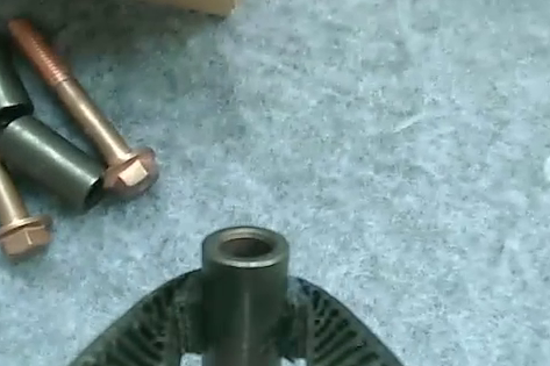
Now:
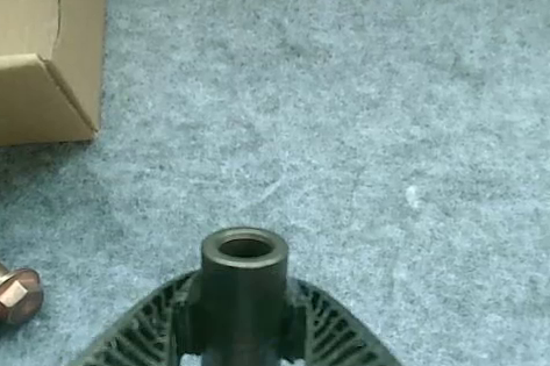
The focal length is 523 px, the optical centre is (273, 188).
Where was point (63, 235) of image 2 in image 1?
[182, 116]
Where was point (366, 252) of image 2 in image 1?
[484, 212]
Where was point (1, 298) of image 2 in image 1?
[122, 174]
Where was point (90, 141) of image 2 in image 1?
[224, 17]
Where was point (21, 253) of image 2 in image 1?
[136, 124]
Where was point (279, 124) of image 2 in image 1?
[432, 49]
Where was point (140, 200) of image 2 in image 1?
[267, 98]
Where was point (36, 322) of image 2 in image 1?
[145, 199]
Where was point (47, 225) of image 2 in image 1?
[166, 101]
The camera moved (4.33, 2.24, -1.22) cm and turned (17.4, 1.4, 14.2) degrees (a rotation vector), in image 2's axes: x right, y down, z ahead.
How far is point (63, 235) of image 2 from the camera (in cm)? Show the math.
Match in image 1: (182, 116)
Lens distortion: small
Corrected for the turn = (182, 116) rotated by (-17.4, -1.4, -14.2) degrees = (172, 301)
Shift in x = 172 - 63 = 109 px
Pixels from centre = 172 - 273 = -101 px
Depth = (focal length * move right - pixels from centre * move ahead) / shift = (523 * 4.33 - (-101) * (-1.22)) / 109 = (2264.59 - 123.22) / 109 = 2141.37 / 109 = 19.6 cm
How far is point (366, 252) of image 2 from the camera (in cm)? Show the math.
Match in image 1: (484, 212)
Lens distortion: small
Corrected for the turn = (484, 212) rotated by (-17.4, -1.4, -14.2) degrees = (498, 321)
Shift in x = 498 - 366 = 132 px
Pixels from centre = 498 - 273 = 225 px
Depth = (focal length * move right - pixels from centre * move ahead) / shift = (523 * 4.33 - 225 * (-1.22)) / 132 = (2264.59 - (-274.5)) / 132 = 2539.09 / 132 = 19.2 cm
